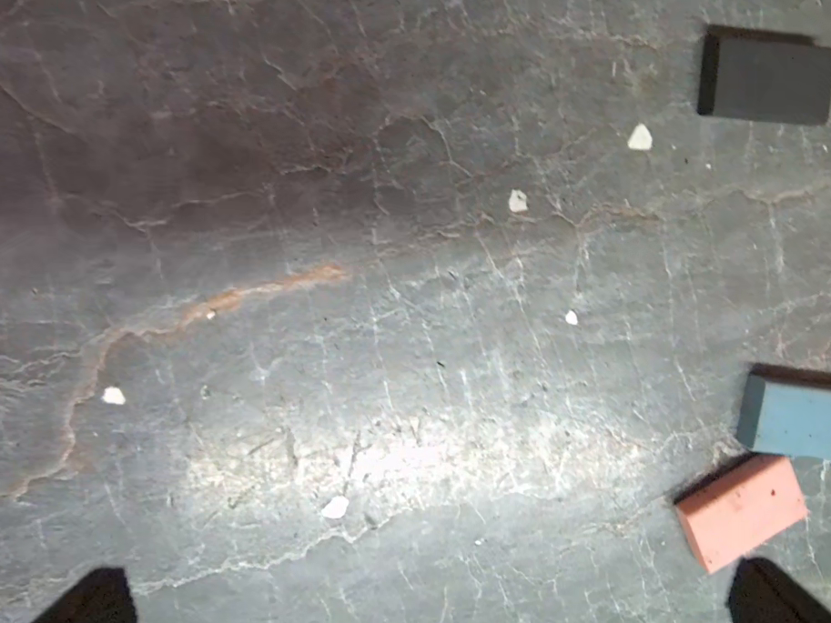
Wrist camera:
[request] From what you can see, is the salmon-pink eraser at x=749, y=503 narrow enough to fit between fingers opened to 4.7 cm?
a: Yes
b: No
[reply] a
[request] What displacement of the blue eraser at x=797, y=416, in camera-frame left/right, up/down and forward/back, would make it coincide with the black eraser at x=767, y=71?
a: 2.0 cm to the left, 11.4 cm up, 1.6 cm back
b: 2.0 cm to the left, 11.4 cm down, 1.6 cm back
[reply] a
[request] To place the black eraser at x=767, y=71 at the salmon-pink eraser at x=749, y=503, would a person move it down or up in the picture?
a: down
b: up
[reply] a
[request] Which way does the salmon-pink eraser at x=749, y=503 need to move, left or right, to be horizontally centred in the photo?
a: left
b: right
[reply] a
